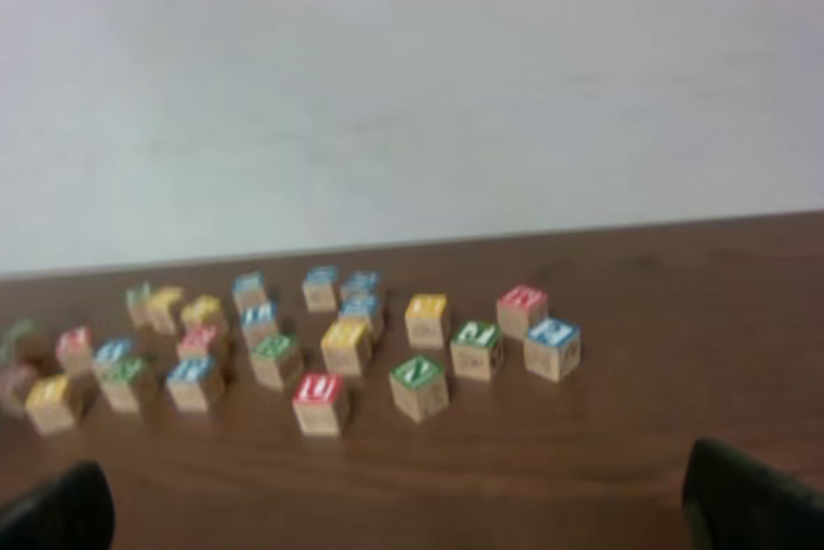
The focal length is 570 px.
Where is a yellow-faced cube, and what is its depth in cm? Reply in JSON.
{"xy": [426, 315], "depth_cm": 45.4}
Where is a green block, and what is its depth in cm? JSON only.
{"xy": [418, 369], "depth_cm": 39.7}
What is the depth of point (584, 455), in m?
0.342
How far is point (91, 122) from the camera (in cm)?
64.1
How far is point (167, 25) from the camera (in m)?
0.568
